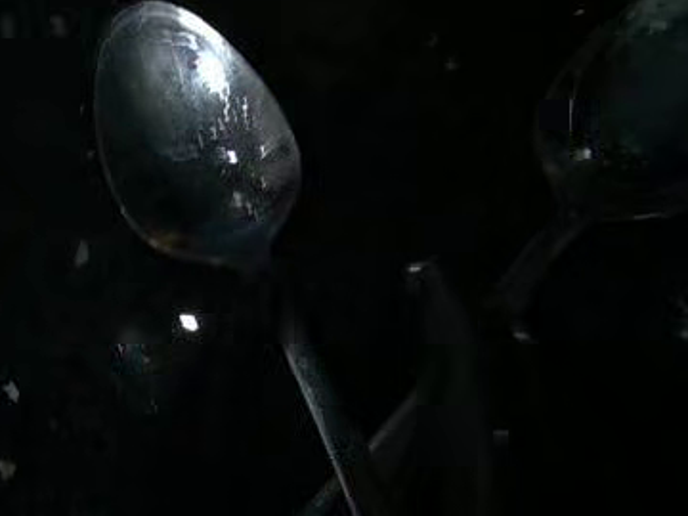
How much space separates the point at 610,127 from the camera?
171mm

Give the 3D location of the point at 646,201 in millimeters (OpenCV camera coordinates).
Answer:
(64, -12, 166)

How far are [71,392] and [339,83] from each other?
0.100 m

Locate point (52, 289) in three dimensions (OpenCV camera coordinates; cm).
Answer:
(-6.4, 0.7, 16.8)

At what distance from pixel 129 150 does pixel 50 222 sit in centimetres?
5.2

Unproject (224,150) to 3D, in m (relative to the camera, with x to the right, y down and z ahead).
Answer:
(-0.022, -0.020, 0.138)

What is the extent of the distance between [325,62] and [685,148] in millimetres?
90

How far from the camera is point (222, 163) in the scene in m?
0.138

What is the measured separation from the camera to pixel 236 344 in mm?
122

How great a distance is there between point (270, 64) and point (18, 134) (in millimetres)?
68

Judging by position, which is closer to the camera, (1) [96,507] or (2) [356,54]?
(1) [96,507]

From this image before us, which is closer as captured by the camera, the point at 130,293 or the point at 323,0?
the point at 130,293

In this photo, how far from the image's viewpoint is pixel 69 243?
17.5 cm

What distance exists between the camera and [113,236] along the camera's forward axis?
0.163 m

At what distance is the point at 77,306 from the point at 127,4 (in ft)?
0.330

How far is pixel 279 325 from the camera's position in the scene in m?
0.119

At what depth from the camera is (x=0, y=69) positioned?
207 mm

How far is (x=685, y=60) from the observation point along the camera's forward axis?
16.9 centimetres

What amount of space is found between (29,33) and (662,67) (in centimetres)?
16.8

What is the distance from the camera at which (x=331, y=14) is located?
214 mm

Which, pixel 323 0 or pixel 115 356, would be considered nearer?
pixel 115 356
